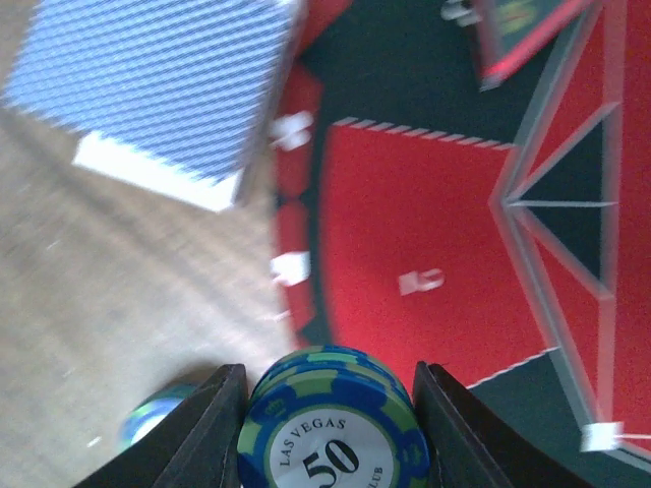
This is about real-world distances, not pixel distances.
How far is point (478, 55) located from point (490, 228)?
73 mm

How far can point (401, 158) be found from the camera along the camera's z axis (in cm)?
17.0

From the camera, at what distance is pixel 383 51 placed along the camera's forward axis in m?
0.17

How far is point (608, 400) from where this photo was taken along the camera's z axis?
0.561 feet

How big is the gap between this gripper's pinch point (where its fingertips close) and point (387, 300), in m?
0.08

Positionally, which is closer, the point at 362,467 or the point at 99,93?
the point at 362,467

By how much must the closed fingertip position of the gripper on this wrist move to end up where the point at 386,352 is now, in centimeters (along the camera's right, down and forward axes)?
(2.6, 1.3, 7.9)

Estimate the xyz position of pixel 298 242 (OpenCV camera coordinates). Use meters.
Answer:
(-0.011, -0.001, 0.173)

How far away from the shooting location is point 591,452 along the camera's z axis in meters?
0.17

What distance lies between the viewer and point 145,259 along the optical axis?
17.9cm

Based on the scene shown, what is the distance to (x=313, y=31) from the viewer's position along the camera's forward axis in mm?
169

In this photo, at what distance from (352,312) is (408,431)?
0.318 ft

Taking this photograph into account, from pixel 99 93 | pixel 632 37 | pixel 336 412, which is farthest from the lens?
pixel 632 37

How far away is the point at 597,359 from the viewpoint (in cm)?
17.1

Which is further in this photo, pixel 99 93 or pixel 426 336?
pixel 426 336

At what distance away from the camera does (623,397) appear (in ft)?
0.56

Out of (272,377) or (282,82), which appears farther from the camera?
(282,82)

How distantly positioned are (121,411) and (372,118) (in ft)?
0.57

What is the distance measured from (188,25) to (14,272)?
139 mm

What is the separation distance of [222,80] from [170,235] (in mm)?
76

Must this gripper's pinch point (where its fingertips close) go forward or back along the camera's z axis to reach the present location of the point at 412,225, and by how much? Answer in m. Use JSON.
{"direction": "forward", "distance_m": 0.076}

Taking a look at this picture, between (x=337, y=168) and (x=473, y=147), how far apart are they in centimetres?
5.9

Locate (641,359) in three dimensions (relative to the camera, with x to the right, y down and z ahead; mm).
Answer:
(137, 50, 170)

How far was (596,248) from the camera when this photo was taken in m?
0.17

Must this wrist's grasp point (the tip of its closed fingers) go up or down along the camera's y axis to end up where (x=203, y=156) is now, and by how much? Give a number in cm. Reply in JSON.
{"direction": "up", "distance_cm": 6.4}

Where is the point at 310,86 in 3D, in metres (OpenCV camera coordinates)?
(-0.005, -0.068, 0.170)

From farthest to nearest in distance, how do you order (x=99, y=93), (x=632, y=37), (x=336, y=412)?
(x=632, y=37) → (x=99, y=93) → (x=336, y=412)
